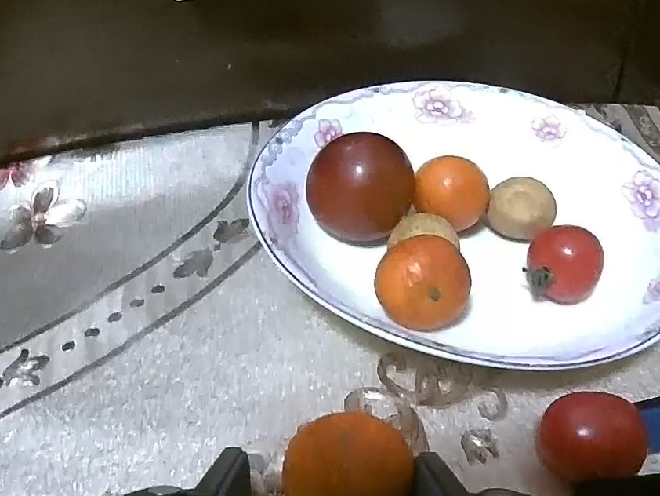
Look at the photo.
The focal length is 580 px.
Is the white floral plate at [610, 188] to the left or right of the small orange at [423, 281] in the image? Right.
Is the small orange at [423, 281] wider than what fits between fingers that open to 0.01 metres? Yes.
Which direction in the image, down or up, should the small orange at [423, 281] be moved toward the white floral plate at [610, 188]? Up.
